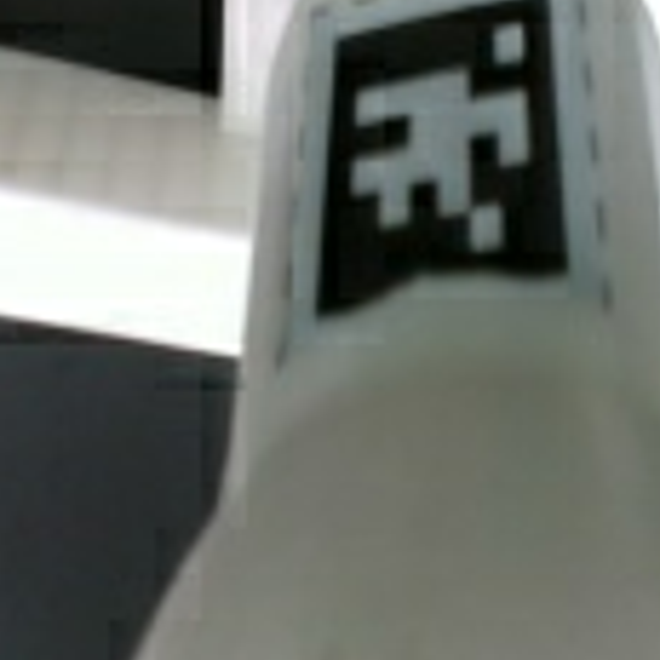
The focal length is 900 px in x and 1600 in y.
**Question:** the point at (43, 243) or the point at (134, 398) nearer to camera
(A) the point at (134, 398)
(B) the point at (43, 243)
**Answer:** (B)

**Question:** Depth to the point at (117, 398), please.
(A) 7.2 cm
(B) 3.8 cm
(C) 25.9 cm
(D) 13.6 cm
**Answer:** (C)

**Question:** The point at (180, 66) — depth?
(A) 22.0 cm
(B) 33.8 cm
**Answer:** (A)

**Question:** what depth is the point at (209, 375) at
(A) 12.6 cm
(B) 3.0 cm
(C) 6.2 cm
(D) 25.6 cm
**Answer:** (D)

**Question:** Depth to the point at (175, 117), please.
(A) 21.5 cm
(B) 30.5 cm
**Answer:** (A)

